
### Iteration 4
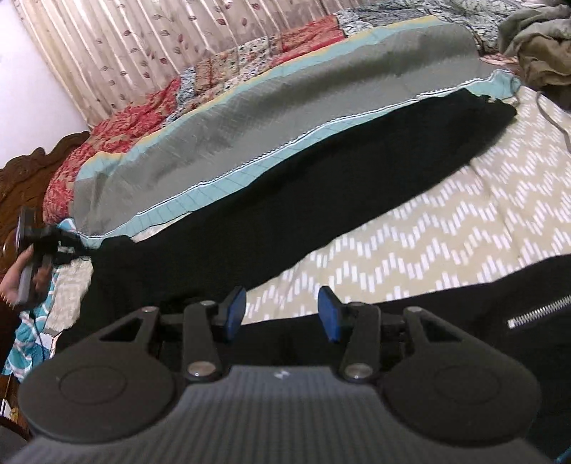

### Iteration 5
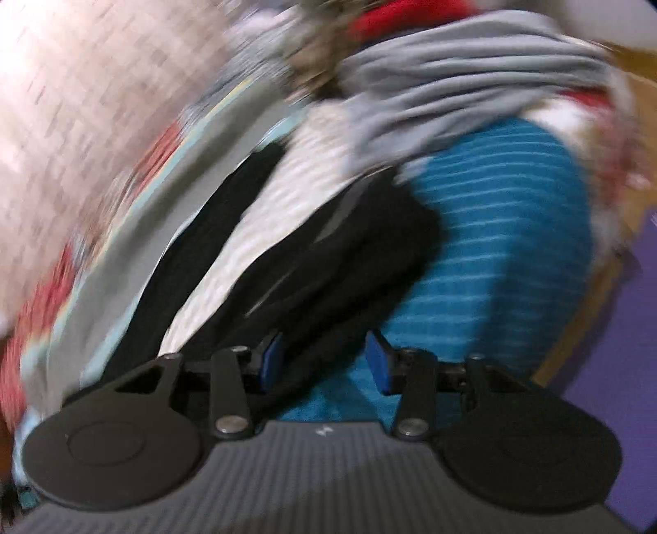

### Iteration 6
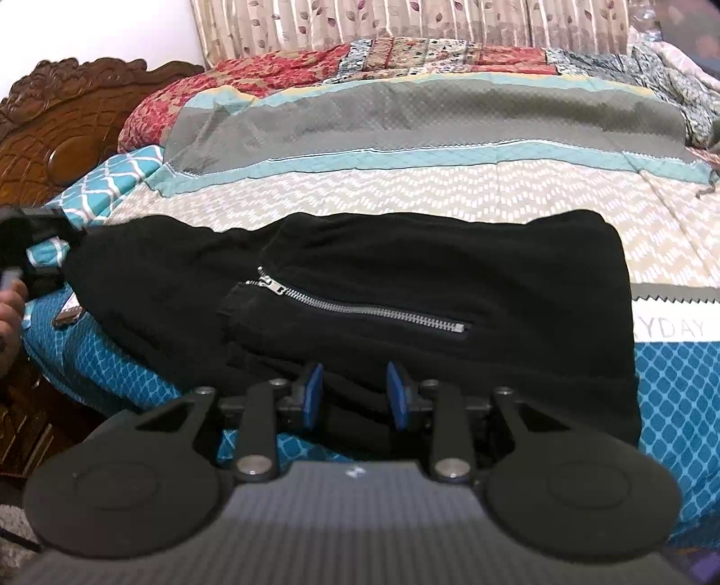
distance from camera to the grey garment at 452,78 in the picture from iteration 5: 7.7 in
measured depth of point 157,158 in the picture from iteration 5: 35.1 in
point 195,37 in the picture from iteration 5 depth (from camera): 37.1 in
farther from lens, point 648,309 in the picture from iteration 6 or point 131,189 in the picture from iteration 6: point 131,189 in the picture from iteration 6
